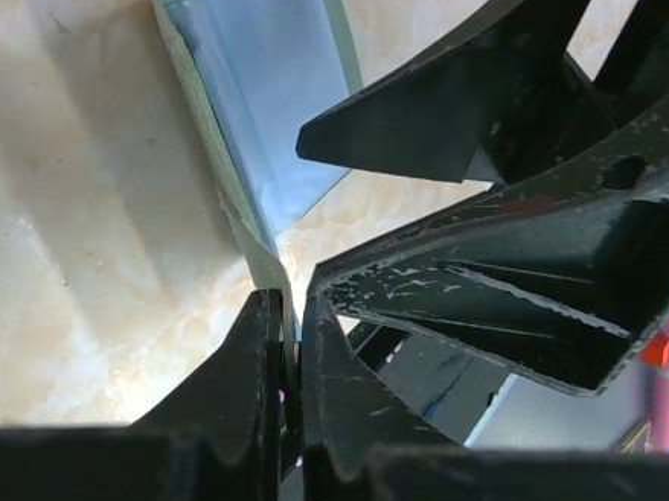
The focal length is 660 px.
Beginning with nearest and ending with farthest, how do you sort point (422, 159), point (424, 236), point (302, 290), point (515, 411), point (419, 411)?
point (424, 236), point (422, 159), point (302, 290), point (419, 411), point (515, 411)

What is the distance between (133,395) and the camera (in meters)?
0.225

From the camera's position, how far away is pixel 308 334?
4.55 inches

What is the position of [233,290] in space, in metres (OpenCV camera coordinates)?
(-0.040, 0.015, 0.255)

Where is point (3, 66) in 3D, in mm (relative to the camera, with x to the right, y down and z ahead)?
(-89, -50, 169)

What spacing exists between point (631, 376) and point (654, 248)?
718mm

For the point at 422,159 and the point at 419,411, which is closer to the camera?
the point at 422,159

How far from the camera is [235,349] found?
0.107m

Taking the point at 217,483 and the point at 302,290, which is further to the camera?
the point at 302,290

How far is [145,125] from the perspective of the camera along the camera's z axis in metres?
0.209

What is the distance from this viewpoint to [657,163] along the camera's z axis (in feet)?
0.445

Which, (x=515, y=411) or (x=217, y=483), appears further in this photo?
(x=515, y=411)

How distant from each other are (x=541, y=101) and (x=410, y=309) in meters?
0.092

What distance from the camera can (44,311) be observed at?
19.3cm

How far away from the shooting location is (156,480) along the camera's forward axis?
0.032 meters

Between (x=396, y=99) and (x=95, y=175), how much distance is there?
3.86 inches

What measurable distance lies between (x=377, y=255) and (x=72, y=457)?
0.132m

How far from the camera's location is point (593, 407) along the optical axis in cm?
68.4

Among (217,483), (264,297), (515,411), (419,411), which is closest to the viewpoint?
(217,483)

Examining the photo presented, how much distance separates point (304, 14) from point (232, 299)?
0.376 feet

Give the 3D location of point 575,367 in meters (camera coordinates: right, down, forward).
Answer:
(0.061, 0.030, 0.174)

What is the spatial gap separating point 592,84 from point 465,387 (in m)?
0.264

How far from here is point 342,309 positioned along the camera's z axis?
0.172 m
